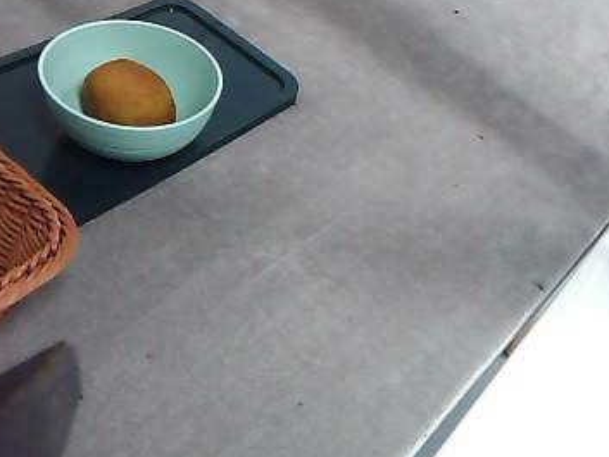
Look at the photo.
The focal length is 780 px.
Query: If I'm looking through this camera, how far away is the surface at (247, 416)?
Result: 18.2 inches
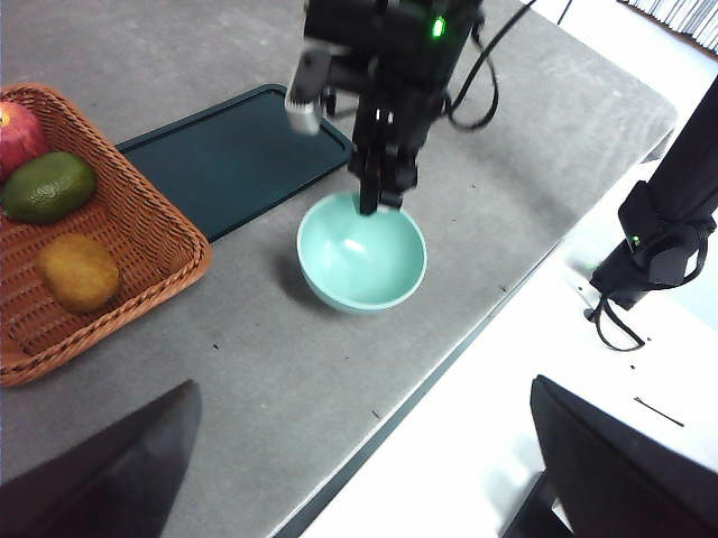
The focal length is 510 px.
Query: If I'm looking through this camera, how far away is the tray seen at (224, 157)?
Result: 23.7 inches
